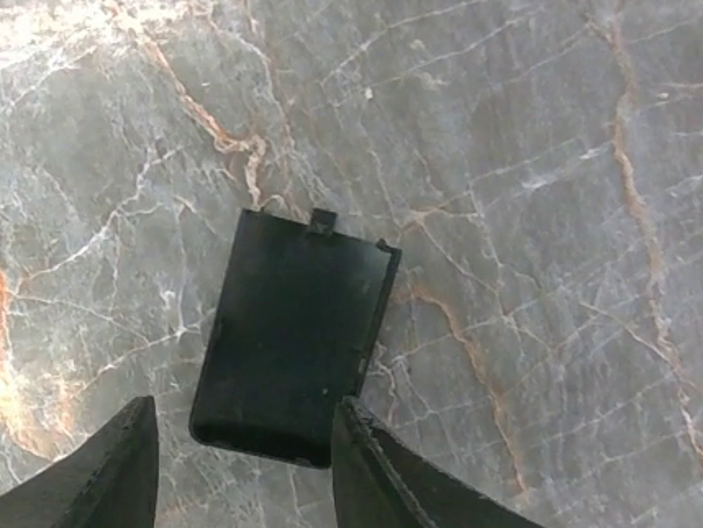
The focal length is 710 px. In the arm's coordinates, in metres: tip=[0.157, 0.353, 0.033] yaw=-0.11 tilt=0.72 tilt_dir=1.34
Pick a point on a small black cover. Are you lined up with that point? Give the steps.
Small black cover: pixel (305, 287)
Where the gripper would land, going straight down: (238, 390)
Offset right in the image ≈ 0.015 m
Offset up in the image ≈ 0.024 m
Image right, in the arm's axes = (cos(yaw), sin(yaw)) = (cos(-0.11), sin(-0.11)) = (0.994, -0.110)
Image up, in the arm's axes = (-sin(yaw), cos(yaw)) = (0.110, 0.994)
Move = offset right · image right + offset up · image up = 0.015 · (0.994, -0.110) + 0.024 · (0.110, 0.994) = (0.018, 0.022) m
Target = tip + move = (0.157, 0.353) + (0.018, 0.022) = (0.175, 0.375) m
Length of the move = √(0.018² + 0.022²) = 0.028 m
Lined up (within 0.02 m)? 0.028 ≥ 0.02, so no
